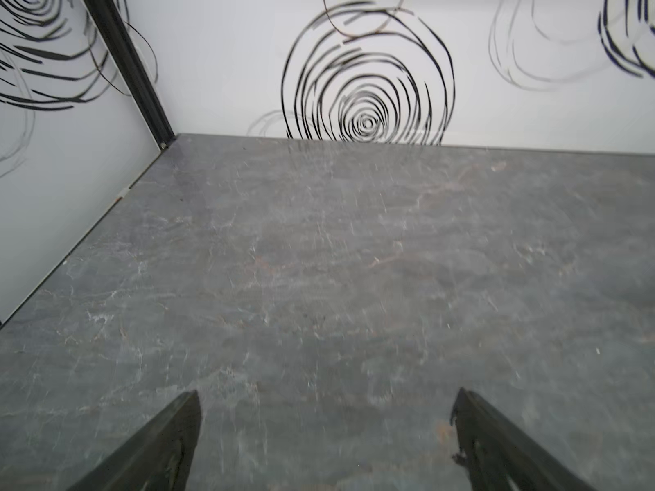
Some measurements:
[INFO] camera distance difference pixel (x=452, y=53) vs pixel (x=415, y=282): 0.117 m
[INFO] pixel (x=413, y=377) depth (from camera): 0.258 m
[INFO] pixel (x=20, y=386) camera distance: 0.266 m
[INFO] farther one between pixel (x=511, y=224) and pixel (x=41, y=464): pixel (x=511, y=224)
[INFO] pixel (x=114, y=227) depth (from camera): 0.404 m
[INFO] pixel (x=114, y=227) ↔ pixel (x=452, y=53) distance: 0.576 m
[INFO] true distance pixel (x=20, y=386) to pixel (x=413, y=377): 0.384 m
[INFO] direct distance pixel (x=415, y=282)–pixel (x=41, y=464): 0.381 m
